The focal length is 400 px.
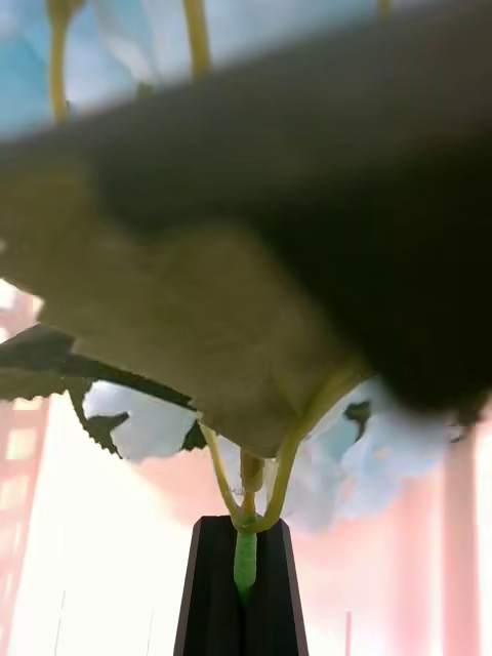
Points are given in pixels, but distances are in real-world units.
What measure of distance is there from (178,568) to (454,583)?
0.519 ft

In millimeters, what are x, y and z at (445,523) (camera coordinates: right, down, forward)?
(120, 116, 237)

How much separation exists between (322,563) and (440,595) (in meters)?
0.069

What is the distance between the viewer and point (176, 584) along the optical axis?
0.224 meters

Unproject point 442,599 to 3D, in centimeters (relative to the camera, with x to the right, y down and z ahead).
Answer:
(11.2, 15.3, 22.5)

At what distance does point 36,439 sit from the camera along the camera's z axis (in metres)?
0.238

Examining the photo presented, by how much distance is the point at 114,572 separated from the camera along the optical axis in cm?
22.5

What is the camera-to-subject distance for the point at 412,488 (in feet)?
0.772

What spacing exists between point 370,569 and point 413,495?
4.8cm

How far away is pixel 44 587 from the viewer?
0.223 m

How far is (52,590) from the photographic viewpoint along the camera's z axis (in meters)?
0.223

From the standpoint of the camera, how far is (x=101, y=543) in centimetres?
22.8

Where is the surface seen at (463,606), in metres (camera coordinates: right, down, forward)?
(0.125, 0.159, 0.227)

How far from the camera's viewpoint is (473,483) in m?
0.242

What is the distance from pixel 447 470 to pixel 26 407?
0.258m

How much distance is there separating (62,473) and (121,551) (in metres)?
0.057

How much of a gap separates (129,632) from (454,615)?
0.596 ft

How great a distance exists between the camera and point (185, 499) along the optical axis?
0.764 ft
